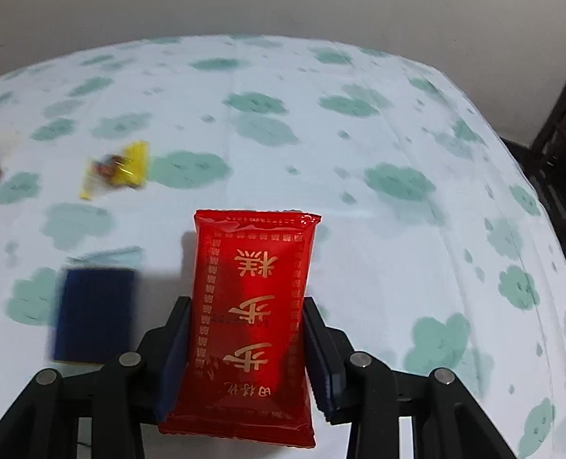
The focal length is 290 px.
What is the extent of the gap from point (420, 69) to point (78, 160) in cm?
55.7

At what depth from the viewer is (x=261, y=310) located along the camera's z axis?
0.109 m

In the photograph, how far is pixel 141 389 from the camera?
2.49 inches

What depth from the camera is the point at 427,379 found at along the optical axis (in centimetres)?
7.3

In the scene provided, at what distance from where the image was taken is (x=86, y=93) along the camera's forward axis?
286 mm

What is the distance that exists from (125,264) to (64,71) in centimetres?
43.0

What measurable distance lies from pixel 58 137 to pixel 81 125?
0.096 ft

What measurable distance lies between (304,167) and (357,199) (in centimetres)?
5.1

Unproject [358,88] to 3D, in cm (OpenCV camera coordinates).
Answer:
(10.4, -18.4, 34.3)

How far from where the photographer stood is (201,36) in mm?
415

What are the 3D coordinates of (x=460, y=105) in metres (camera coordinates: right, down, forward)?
(0.300, -0.200, 0.384)

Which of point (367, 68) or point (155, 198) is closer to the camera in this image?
point (155, 198)

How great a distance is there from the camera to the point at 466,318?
17.8cm

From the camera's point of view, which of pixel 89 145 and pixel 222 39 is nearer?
pixel 89 145

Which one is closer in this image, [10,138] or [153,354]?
[153,354]

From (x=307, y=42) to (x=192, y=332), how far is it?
49.7 centimetres

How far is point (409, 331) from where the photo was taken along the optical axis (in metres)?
0.169

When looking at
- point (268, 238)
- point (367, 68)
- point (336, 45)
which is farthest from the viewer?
point (336, 45)

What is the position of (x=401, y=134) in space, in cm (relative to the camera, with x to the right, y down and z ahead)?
(13.3, -10.3, 29.2)

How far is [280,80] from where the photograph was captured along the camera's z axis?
0.330 metres

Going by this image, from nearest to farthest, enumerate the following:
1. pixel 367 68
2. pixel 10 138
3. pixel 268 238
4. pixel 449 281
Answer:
pixel 268 238
pixel 449 281
pixel 10 138
pixel 367 68

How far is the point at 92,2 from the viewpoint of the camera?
685 mm

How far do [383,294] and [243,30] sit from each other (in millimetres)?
1120
